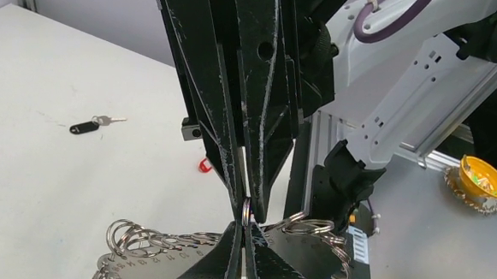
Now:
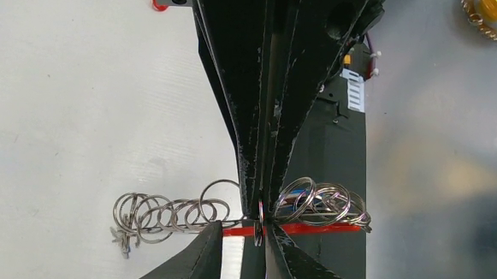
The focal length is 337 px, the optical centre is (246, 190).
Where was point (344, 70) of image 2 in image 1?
[349, 227]
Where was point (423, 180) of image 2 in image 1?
out of view
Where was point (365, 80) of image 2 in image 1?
[368, 236]
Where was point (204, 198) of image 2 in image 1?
out of view
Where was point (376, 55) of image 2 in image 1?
[377, 216]
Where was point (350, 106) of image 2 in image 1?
[356, 258]
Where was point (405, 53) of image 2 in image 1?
[402, 217]
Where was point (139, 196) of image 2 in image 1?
out of view
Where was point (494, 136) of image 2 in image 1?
out of view
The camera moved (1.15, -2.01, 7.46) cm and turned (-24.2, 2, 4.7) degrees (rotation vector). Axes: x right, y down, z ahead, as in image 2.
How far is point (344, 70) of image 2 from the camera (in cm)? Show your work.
In image 1: (349, 227)
Lens distortion: small
With the camera's turn undone = (349, 227) rotated by (24.2, -2, -4.7) degrees = (338, 73)
Disparity in x = 338 − 344 = -6 px, too small to triangulate
Depth by eye ≈ 52.8 cm
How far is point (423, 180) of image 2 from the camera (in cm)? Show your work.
In image 1: out of view, so can't triangulate
Depth by eye ≈ 51.3 cm
